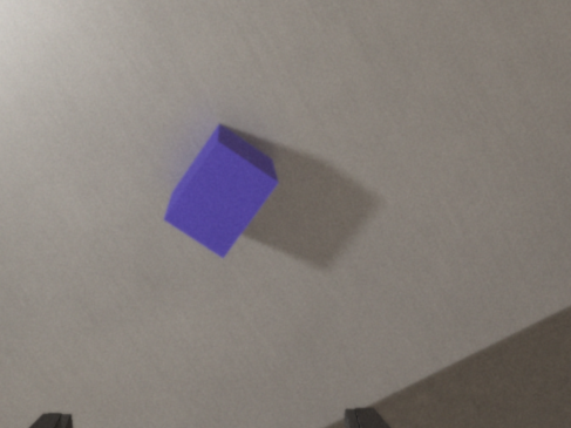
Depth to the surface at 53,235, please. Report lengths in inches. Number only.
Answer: 16.6
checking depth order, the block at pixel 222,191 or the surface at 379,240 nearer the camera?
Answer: block at pixel 222,191
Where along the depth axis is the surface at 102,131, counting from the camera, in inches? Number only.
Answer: 16.0
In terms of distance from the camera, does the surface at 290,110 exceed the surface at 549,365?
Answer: No
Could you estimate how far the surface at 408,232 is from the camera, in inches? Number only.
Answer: 17.2
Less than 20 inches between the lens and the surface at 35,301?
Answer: Yes
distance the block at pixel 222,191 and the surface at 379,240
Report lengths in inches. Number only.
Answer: 4.5
